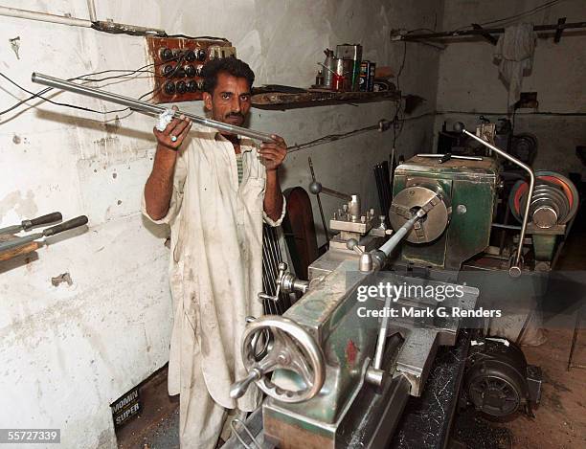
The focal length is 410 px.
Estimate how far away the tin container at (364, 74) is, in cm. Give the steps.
Edge pixels: (365, 60), (362, 91)
Real size: about 24.9 cm
Size in the image = sqrt((365 - 362)^2 + (91 - 60)^2) = 31 px
Depth = focal length * real size / size in the image = 410 * 24.9 / 31 = 329.3 cm
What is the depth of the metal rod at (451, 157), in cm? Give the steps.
Edge pixels: (416, 155), (483, 158)
Real size: about 29.8 cm
Size in the image = sqrt((483 - 416)^2 + (158 - 155)^2) = 67 px
Depth = focal length * real size / size in the image = 410 * 29.8 / 67 = 182.4 cm
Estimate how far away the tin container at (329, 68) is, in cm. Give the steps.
Edge pixels: (330, 49), (326, 88)
Real size: about 27.1 cm
Size in the image = sqrt((330 - 326)^2 + (88 - 49)^2) = 39 px
Depth = focal length * real size / size in the image = 410 * 27.1 / 39 = 284.9 cm
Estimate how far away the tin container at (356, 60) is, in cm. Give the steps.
Edge pixels: (355, 43), (352, 90)
Real size: about 35.3 cm
Size in the image = sqrt((355 - 352)^2 + (90 - 43)^2) = 47 px
Depth = focal length * real size / size in the image = 410 * 35.3 / 47 = 307.9 cm
